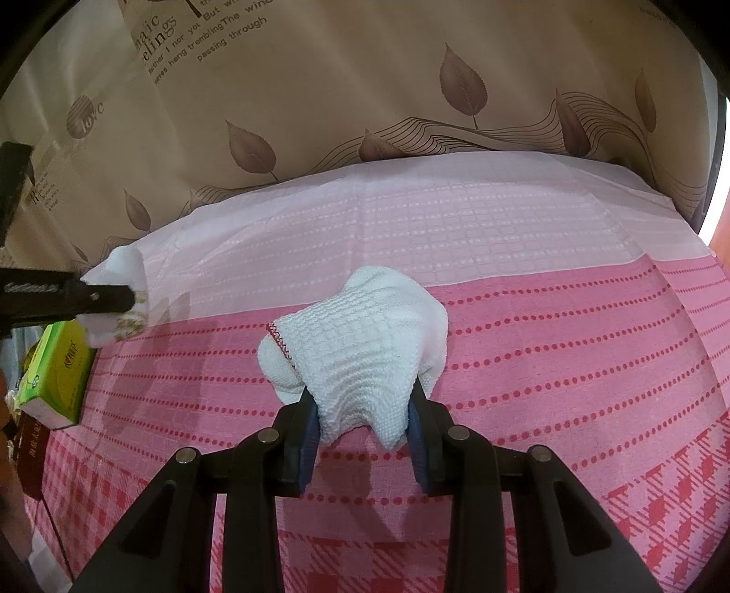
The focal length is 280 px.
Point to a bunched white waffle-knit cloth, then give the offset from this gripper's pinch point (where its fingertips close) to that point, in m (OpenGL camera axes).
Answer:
[361,338], offset (-0.002, 0.026, 0.024)

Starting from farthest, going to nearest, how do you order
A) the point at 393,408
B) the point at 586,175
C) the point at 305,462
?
the point at 586,175 > the point at 393,408 > the point at 305,462

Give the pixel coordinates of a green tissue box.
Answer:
(55, 379)

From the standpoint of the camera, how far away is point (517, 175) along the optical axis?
0.756 ft

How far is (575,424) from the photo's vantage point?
92mm

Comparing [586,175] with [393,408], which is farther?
[586,175]

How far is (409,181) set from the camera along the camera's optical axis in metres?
0.255

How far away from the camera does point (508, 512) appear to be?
0.282ft

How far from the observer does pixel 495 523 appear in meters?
0.041

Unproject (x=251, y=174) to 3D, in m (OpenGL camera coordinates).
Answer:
(-0.143, 0.173, -0.310)

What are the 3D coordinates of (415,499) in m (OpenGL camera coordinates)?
(0.021, -0.077, -0.093)

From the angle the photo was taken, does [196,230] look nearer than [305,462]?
No

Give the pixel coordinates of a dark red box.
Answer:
[30,456]

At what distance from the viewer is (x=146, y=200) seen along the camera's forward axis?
341 millimetres

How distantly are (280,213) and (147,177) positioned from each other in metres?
0.280

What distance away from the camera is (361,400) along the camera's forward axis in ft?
0.332

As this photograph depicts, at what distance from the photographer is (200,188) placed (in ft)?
1.088

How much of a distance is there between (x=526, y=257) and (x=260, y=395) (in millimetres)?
185

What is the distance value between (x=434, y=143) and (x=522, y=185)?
0.381 feet

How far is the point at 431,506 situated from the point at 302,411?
0.065 metres
